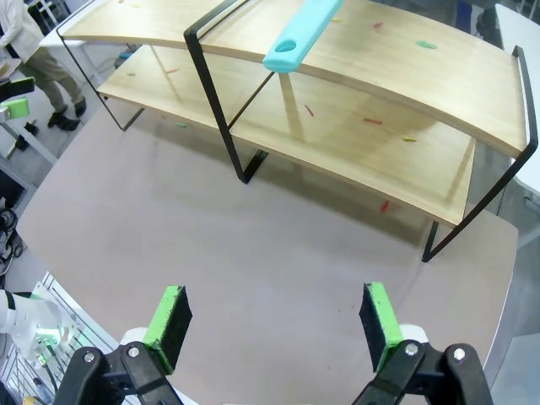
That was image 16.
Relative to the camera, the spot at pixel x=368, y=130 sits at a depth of 46.6 cm.
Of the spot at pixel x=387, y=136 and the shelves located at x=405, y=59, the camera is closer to the shelves located at x=405, y=59.
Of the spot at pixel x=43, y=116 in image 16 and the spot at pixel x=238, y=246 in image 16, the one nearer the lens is the spot at pixel x=238, y=246 in image 16.
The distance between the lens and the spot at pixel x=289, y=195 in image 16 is 61.6 cm.
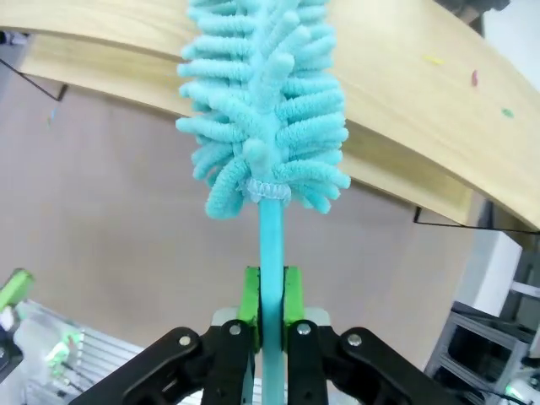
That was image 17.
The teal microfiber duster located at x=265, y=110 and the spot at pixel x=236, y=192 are 3.4 cm apart.
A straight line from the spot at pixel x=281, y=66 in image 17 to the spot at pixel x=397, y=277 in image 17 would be 62.9 cm long.
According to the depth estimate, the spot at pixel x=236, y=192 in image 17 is 11.8 cm from the camera.
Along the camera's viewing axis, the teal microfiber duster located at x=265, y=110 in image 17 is 10.5 cm out.
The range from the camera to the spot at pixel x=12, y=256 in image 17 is 48.8 cm.
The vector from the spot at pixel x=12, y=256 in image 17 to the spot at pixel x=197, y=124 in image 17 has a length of 66.3 cm.
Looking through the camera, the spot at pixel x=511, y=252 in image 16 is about 49.2 cm away.
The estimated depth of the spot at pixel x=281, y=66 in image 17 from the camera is 9.8 cm.
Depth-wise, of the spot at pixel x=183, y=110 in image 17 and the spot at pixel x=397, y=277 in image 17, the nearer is the spot at pixel x=183, y=110 in image 17.
